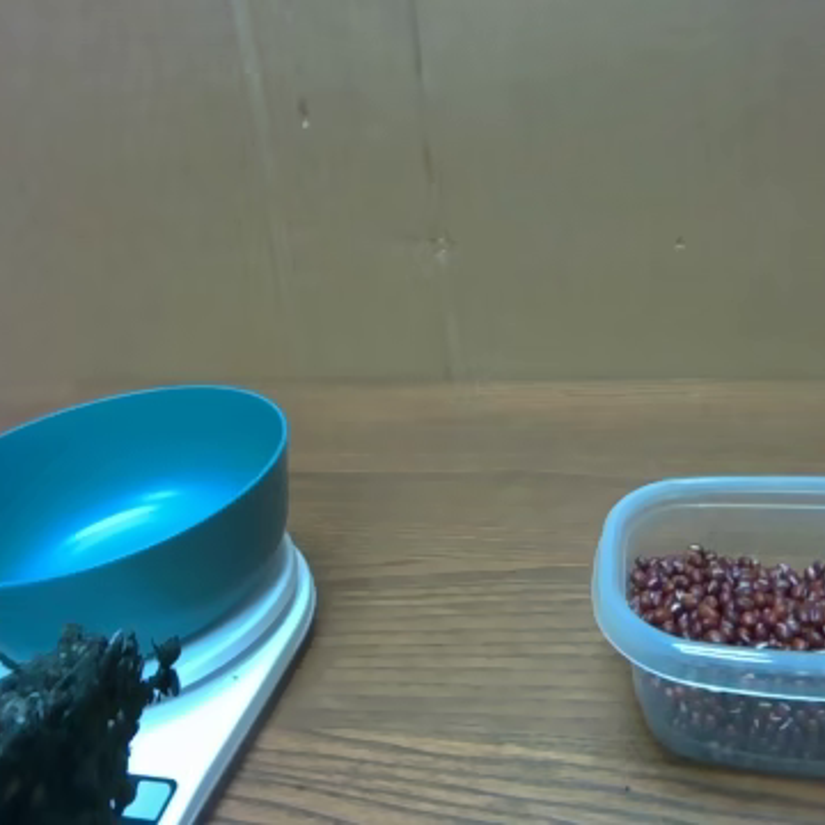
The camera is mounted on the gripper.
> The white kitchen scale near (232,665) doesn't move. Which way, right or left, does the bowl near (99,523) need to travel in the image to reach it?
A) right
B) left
A
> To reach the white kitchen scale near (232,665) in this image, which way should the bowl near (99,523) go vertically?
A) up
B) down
B
